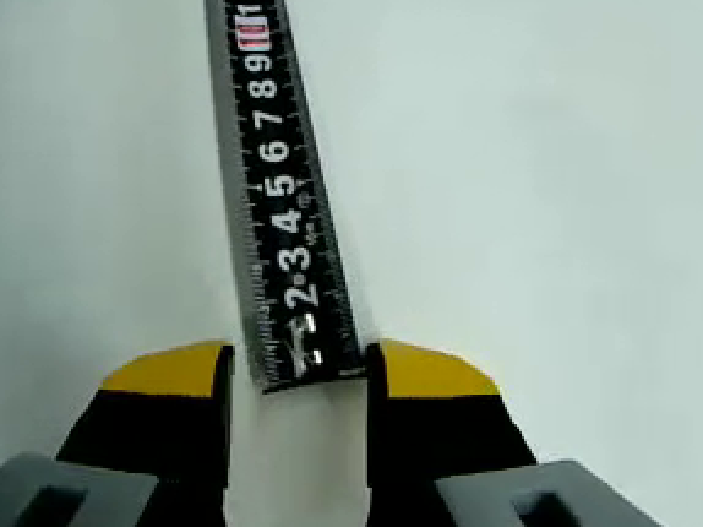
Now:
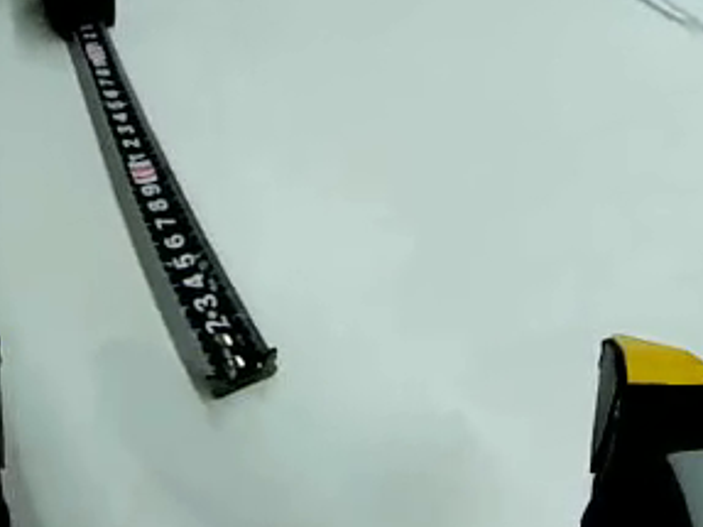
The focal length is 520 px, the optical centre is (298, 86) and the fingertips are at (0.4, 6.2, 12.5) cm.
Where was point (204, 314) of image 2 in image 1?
[287, 276]
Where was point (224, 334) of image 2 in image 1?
[306, 314]
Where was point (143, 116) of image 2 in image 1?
out of view
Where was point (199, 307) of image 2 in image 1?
[283, 263]
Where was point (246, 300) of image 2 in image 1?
[347, 267]
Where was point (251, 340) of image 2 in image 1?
[342, 335]
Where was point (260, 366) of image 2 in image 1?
[340, 372]
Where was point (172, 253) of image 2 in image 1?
[266, 169]
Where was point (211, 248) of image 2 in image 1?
[321, 176]
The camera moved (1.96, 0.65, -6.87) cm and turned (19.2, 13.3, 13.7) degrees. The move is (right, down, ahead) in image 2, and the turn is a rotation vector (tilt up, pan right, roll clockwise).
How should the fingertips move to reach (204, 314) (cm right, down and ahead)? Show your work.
Match in image 1: (287, 276)
Lens distortion: large, but it has little effect on this depth
With the camera's turn undone = (287, 276) rotated by (-19.2, -13.3, -13.7) degrees = (229, 531)
Shift in y = 531 - 314 = 217 px
Pixels from centre = 531 - 86 = 445 px
Depth = (focal length * move down - pixels from centre * move ahead) / shift = (520 * 0.65 - 445 * (-6.87)) / 217 = (338 - (-3057.15)) / 217 = 3395.15 / 217 = 15.6 cm
Right of the camera ≈ -3.1 cm
Down from the camera ≈ 7.5 cm
Offset = (right, down, depth) - fingertips = (-3.1, 7.5, 15.6) - (0.4, 6.2, 12.5) = (-3.5, 1.3, 3.1) cm
Between the fingers? no
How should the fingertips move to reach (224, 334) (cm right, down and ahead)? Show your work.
Match in image 1: (306, 314)
Lens distortion: large, but it has little effect on this depth
With the camera's turn undone = (306, 314) rotated by (-19.2, -13.3, -13.7) degrees = (264, 577)
Shift in y = 577 - 334 = 243 px
Pixels from centre = 577 - 86 = 491 px
Depth = (focal length * move down - pixels from centre * move ahead) / shift = (520 * 0.65 - 491 * (-6.87)) / 243 = (338 - (-3373.17)) / 243 = 3711.17 / 243 = 15.3 cm
Right of the camera ≈ -2.4 cm
Down from the camera ≈ 8.0 cm
Offset = (right, down, depth) - fingertips = (-2.4, 8.0, 15.3) - (0.4, 6.2, 12.5) = (-2.8, 1.8, 2.8) cm
Between the fingers? no
